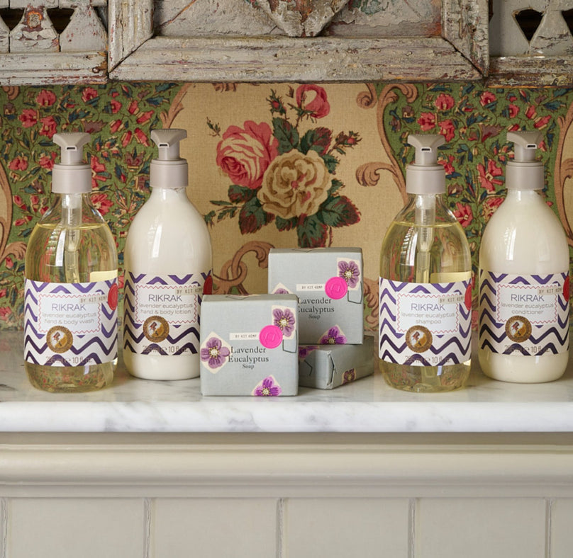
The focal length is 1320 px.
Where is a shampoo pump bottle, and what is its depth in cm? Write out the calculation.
Pixel: (71, 284)
Edges: (69, 390), (73, 133)
Size in the image = sqrt((73 - 69)**2 + (390 - 133)**2) = 257 px
Real size ~ 18.2 cm
Distance = focal length * real size / size in the image = 1320 * 18.2 / 257 = 93.5 cm
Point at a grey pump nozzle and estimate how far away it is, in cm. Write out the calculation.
Pixel: (524, 162)
Edges: (524, 189), (525, 132)
Size in the image = sqrt((525 - 524)**2 + (189 - 132)**2) = 57 px
Real size ~ 4.1 cm
Distance = focal length * real size / size in the image = 1320 * 4.1 / 57 = 94.9 cm
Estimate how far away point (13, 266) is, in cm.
109.1
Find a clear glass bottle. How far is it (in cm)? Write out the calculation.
Pixel: (430, 286)
Edges: (425, 135), (425, 390)
Size in the image = 390 - 135 = 255 px
Real size ~ 18.1 cm
Distance = focal length * real size / size in the image = 1320 * 18.1 / 255 = 93.7 cm
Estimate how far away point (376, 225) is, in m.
1.085
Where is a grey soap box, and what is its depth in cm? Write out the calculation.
Pixel: (249, 345)
Edges: (247, 394), (251, 294)
Size in the image = sqrt((251 - 247)**2 + (394 - 294)**2) = 100 px
Real size ~ 7.0 cm
Distance = focal length * real size / size in the image = 1320 * 7.0 / 100 = 92.4 cm
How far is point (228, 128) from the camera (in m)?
1.071
